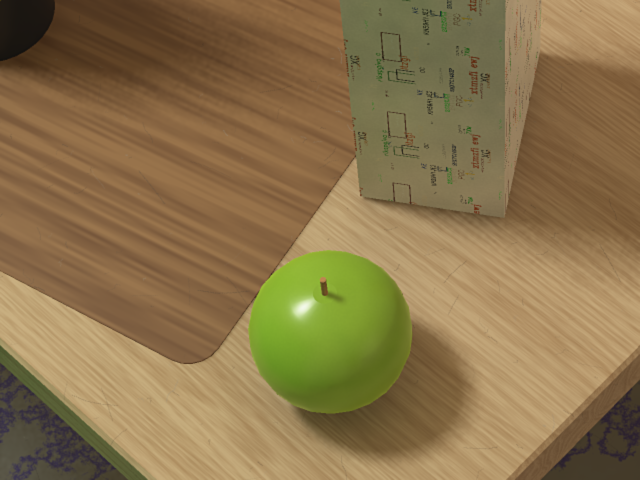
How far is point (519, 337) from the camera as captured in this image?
0.833m

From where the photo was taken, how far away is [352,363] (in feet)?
2.549

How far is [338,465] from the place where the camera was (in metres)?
0.808

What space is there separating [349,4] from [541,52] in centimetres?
17.3

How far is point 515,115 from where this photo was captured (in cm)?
84.2

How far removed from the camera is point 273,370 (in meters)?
0.787

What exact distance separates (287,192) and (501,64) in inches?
5.67

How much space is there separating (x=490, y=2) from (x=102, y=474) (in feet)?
2.722

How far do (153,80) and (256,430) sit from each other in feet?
0.612

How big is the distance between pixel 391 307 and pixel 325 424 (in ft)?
0.208

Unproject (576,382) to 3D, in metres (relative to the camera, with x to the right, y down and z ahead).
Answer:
(0.104, 0.058, 0.820)

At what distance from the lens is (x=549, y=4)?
3.034 ft

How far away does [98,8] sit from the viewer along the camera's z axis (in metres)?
0.943

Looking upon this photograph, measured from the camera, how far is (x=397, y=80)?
31.34 inches

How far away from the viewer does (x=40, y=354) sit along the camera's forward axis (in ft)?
2.775

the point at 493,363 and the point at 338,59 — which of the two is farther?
the point at 338,59

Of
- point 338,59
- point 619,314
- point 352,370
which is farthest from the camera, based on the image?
point 338,59

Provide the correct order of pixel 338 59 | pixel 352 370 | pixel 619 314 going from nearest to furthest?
pixel 352 370, pixel 619 314, pixel 338 59

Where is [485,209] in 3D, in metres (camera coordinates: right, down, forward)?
(0.071, -0.013, 0.861)

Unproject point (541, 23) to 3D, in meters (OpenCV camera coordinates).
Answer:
(0.101, -0.099, 0.919)

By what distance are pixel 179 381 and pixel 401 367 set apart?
0.098 metres

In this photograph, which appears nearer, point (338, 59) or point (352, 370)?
point (352, 370)
